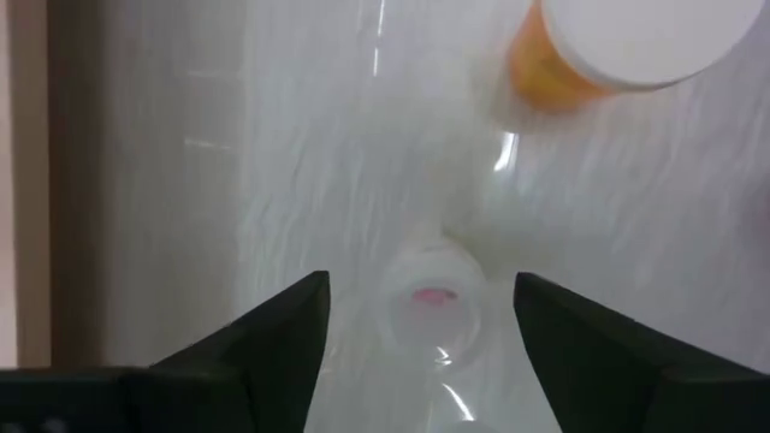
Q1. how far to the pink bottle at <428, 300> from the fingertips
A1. 7.9 centimeters.

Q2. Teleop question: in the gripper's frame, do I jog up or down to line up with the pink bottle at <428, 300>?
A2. Down.

